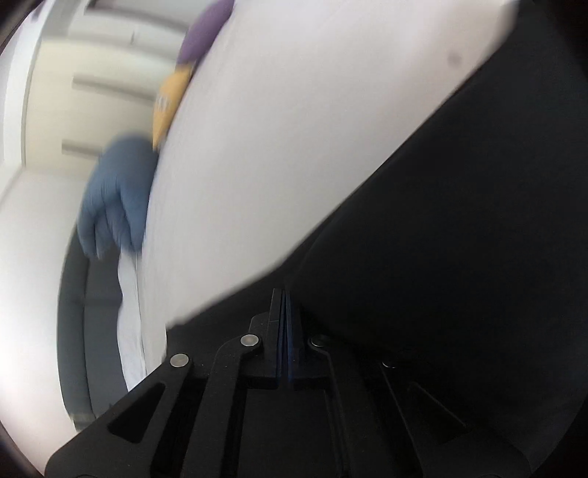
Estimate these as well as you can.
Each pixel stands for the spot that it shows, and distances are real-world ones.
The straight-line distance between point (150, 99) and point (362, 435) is two hundred fifty-seven centimetres.
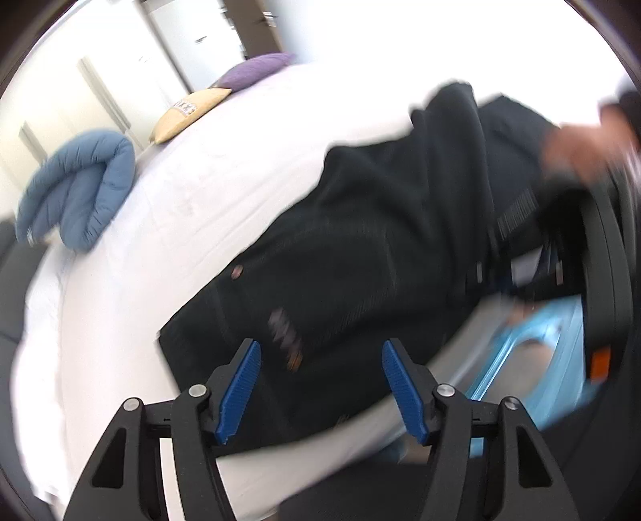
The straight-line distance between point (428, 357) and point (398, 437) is six centimetres.
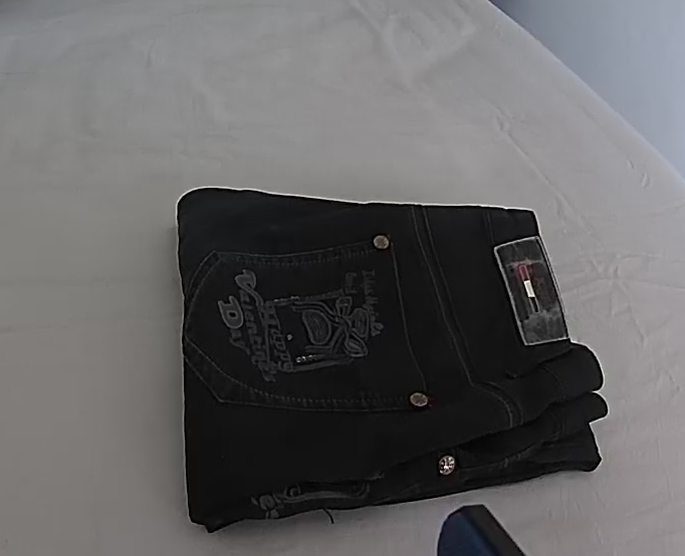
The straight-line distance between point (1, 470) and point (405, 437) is twenty-one centimetres.
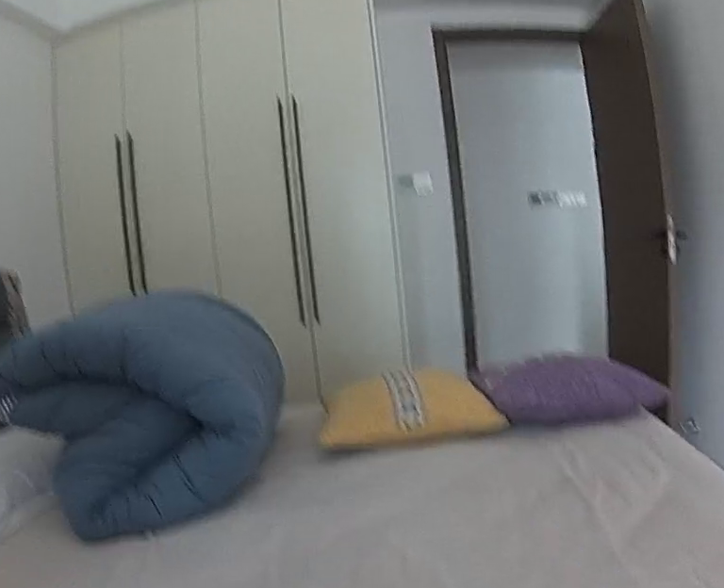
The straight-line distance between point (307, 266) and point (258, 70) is ninety-six centimetres.
